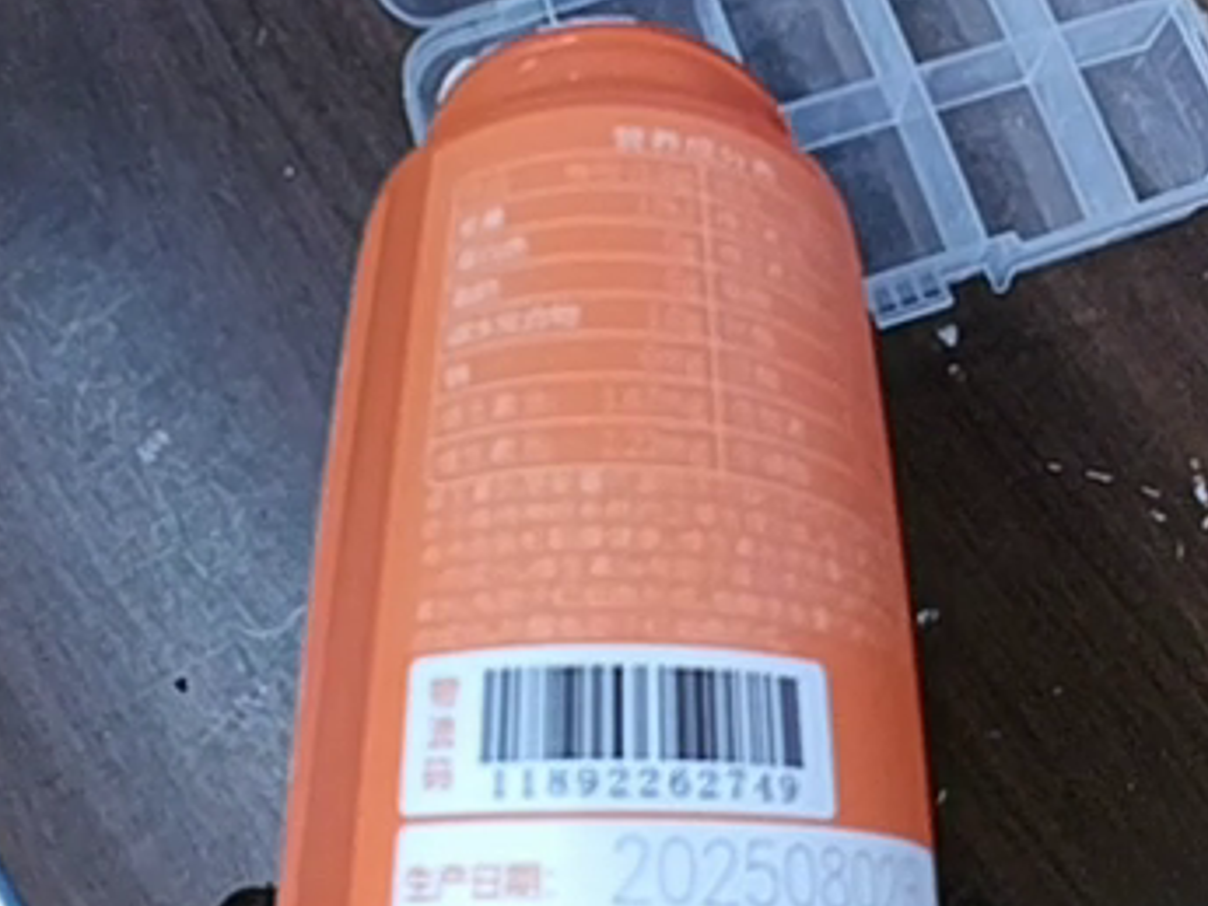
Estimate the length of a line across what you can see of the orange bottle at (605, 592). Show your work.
Physical size: about 4.4 cm
Edges: (316, 592), (905, 592)
Apparent size = 905 - 316 = 589 px
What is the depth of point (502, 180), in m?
0.099
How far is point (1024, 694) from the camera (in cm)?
16.7
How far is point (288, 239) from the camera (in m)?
0.198
